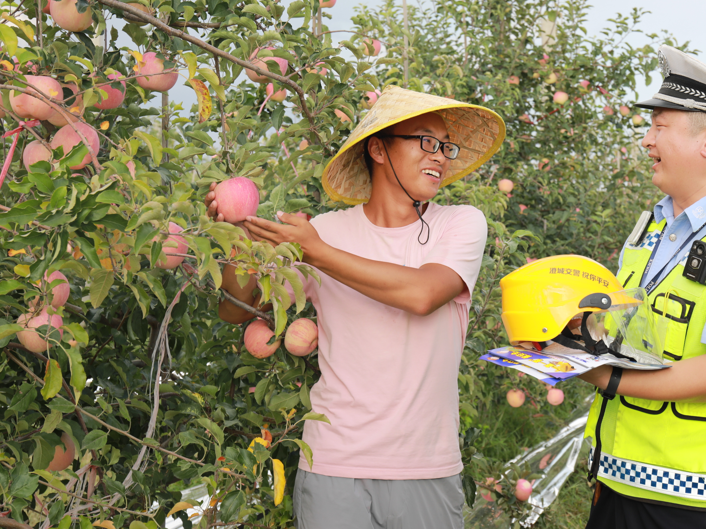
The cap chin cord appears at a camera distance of 232 centimetres.
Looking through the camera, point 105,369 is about 235 centimetres away.
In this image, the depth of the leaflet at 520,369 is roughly 205 centimetres.
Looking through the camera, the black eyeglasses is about 230 centimetres away.
